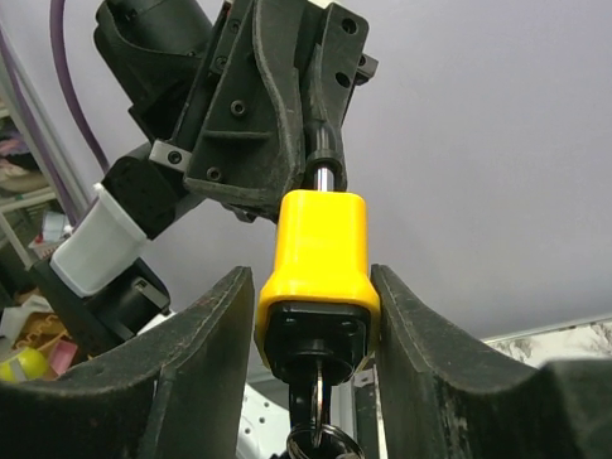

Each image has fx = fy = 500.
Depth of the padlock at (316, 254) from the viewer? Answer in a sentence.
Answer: Looking through the camera, the padlock at (316, 254) is about 11.8 centimetres away.
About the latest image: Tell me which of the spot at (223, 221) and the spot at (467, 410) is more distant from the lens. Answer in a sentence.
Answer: Measured from the camera, the farther of the spot at (223, 221) and the spot at (467, 410) is the spot at (223, 221).
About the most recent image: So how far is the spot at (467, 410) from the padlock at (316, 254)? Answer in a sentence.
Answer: In the real scene, the spot at (467, 410) and the padlock at (316, 254) are separated by 7.5 centimetres, point to point.
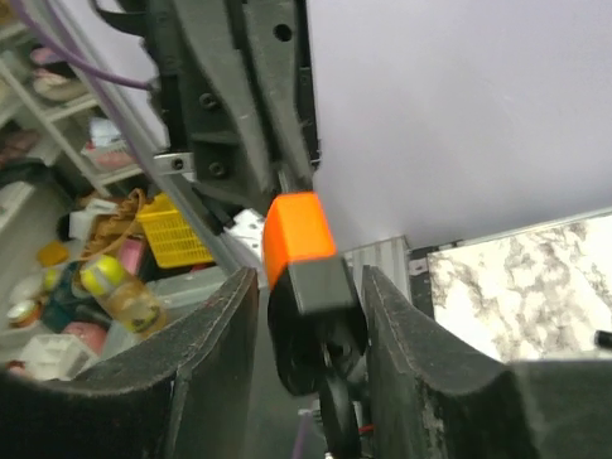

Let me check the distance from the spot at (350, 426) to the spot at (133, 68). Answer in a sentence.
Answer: As the crow flies, the spot at (350, 426) to the spot at (133, 68) is 67.0 centimetres.
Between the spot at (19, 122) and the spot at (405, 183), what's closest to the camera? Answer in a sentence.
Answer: Of the spot at (19, 122) and the spot at (405, 183), nearest the camera position is the spot at (405, 183).
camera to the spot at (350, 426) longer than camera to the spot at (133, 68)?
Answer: no
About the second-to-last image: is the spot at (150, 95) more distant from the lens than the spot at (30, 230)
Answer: no
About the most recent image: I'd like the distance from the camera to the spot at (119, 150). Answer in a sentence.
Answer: The depth of the spot at (119, 150) is 233.0 centimetres.
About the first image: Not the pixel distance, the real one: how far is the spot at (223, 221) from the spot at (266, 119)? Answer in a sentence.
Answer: The straight-line distance between the spot at (223, 221) and the spot at (266, 119) is 53.7 centimetres.
